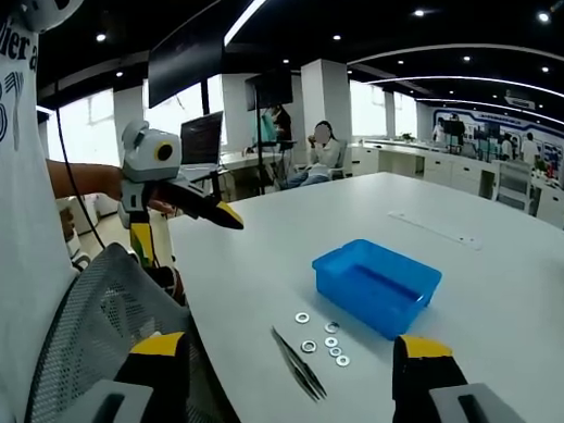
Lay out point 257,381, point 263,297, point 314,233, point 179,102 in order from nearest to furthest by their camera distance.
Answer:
point 257,381 → point 263,297 → point 314,233 → point 179,102

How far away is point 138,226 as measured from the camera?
262 mm

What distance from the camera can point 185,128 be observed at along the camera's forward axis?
3.253 ft

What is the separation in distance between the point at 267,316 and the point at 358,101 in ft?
18.11

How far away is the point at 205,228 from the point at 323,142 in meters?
2.15

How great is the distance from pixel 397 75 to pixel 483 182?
385.6cm

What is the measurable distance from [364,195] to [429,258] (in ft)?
1.53

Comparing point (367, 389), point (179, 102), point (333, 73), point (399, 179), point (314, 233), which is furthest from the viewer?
point (333, 73)

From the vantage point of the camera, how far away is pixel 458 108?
14.853ft

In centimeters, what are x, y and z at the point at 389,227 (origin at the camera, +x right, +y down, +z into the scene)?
(27.6, 3.7, 54.4)

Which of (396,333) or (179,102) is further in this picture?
(179,102)

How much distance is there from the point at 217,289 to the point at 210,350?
13.2cm

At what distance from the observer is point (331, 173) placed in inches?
94.59

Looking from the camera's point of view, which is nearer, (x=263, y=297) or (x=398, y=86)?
(x=263, y=297)

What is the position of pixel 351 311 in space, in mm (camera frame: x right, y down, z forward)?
(96, 137, 286)

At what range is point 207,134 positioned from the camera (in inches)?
35.91

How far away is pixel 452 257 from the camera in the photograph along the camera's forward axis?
0.38 metres

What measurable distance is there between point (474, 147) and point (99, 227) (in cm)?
768.9

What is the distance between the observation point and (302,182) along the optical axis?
7.954 ft

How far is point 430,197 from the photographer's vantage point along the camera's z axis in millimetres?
782

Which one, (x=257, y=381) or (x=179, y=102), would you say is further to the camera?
(x=179, y=102)

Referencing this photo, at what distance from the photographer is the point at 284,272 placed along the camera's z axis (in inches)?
15.95

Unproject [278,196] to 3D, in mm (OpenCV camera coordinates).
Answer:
(-13, -58, 879)
